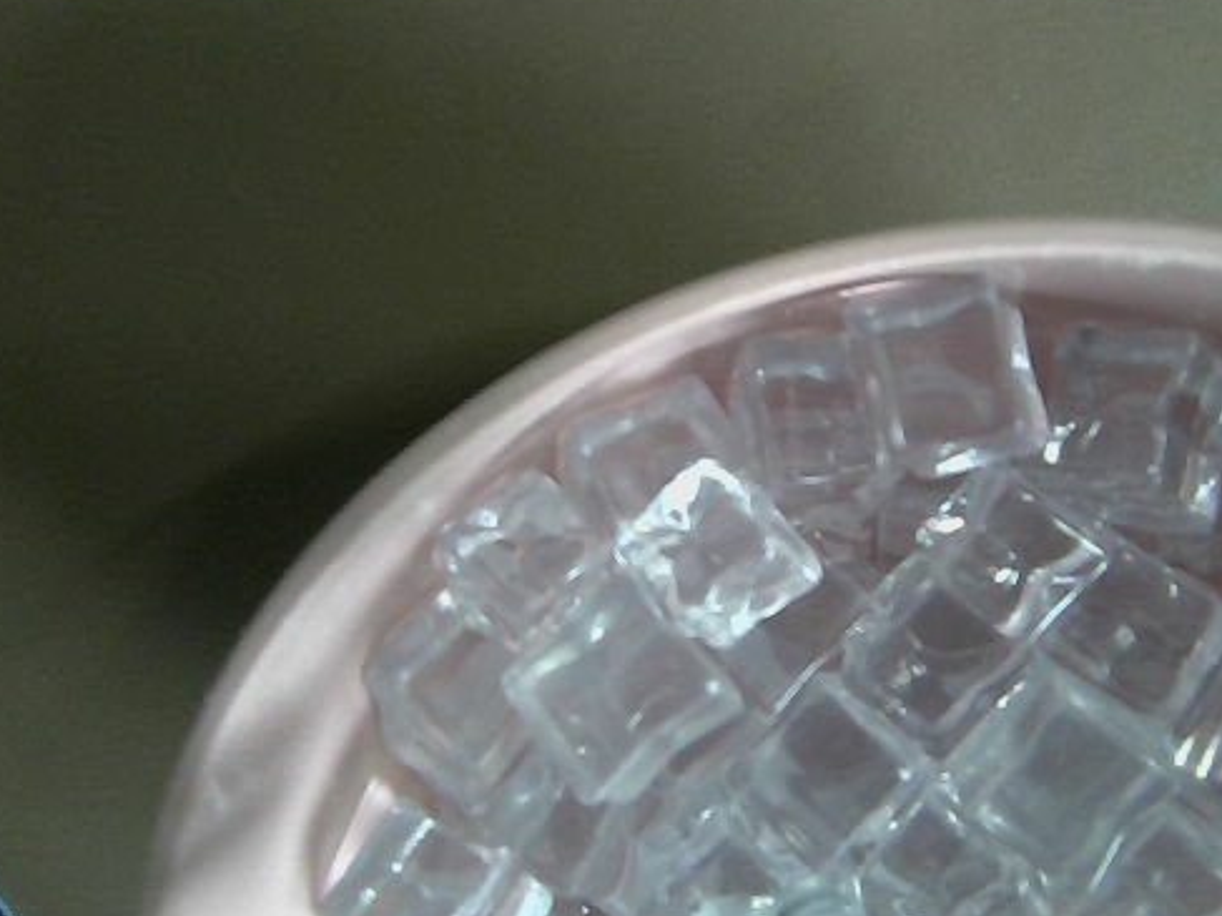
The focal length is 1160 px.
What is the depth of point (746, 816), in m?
0.169
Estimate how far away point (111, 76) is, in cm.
20.8
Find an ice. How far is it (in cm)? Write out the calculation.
Location: (942, 347)
Edges: (871, 392), (1026, 352)
Size in the image = √((1026 − 871)² + (392 − 352)²) = 160 px
True size ≈ 2.1 cm
Depth = focal length × true size ÷ size in the image = 1160 × 2.1 ÷ 160 = 15.2 cm
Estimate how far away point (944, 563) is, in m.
0.164
